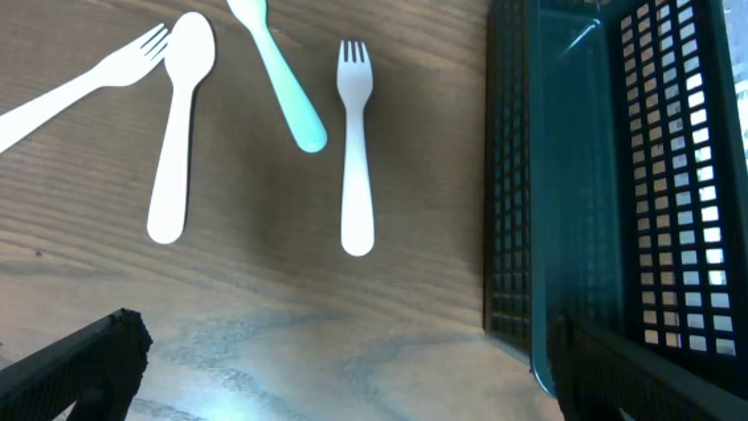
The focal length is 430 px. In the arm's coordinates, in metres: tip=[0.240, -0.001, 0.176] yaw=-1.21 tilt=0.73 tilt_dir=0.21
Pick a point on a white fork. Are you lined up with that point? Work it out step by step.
White fork: at (355, 78)
Going straight down, the gripper lands at: (301, 311)
Offset right in the picture ≈ 0.034 m
Offset up in the picture ≈ 0.163 m
Picture right, in the arm's axes = (cos(yaw), sin(yaw)) = (cos(-1.21), sin(-1.21)) = (0.353, -0.936)
Picture up, in the arm's axes = (-sin(yaw), cos(yaw)) = (0.936, 0.353)
Move = offset right × picture right + offset up × picture up = 0.034 × (0.353, -0.936) + 0.163 × (0.936, 0.353) = (0.165, 0.026) m
Goal = tip + move = (0.240, -0.001) + (0.165, 0.026) = (0.405, 0.025) m
Length of the move = √(0.165² + 0.026²) = 0.167 m
Lined up (within 0.02 m)? 0.167 ≥ 0.02, so no
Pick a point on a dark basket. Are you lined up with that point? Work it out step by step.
Dark basket: at (620, 237)
Going straight down, the gripper lands at: (301, 311)
Offset right in the picture ≈ 0.229 m
Offset up in the picture ≈ 0.052 m
Picture right, in the arm's axes = (cos(yaw), sin(yaw)) = (cos(-1.21), sin(-1.21)) = (0.353, -0.936)
Picture up, in the arm's axes = (-sin(yaw), cos(yaw)) = (0.936, 0.353)
Move = offset right × picture right + offset up × picture up = 0.229 × (0.353, -0.936) + 0.052 × (0.936, 0.353) = (0.130, -0.196) m
Goal = tip + move = (0.240, -0.001) + (0.130, -0.196) = (0.370, -0.197) m
Length of the move = √(0.130² + (-0.196)²) = 0.235 m
Lined up (within 0.02 m)? 0.235 ≥ 0.02, so no
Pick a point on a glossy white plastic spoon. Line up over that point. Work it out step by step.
Glossy white plastic spoon: at (189, 54)
Going straight down, the gripper lands at: (301, 311)
Offset right in the picture ≈ -0.085 m
Offset up in the picture ≈ 0.173 m
Picture right, in the arm's axes = (cos(yaw), sin(yaw)) = (cos(-1.21), sin(-1.21)) = (0.353, -0.936)
Picture up, in the arm's axes = (-sin(yaw), cos(yaw)) = (0.936, 0.353)
Move = offset right × picture right + offset up × picture up = -0.085 × (0.353, -0.936) + 0.173 × (0.936, 0.353) = (0.132, 0.141) m
Goal = tip + move = (0.240, -0.001) + (0.132, 0.141) = (0.372, 0.140) m
Length of the move = √(0.132² + 0.141²) = 0.193 m
Lined up before moving (within 0.02 m)? 0.193 ≥ 0.02, so no
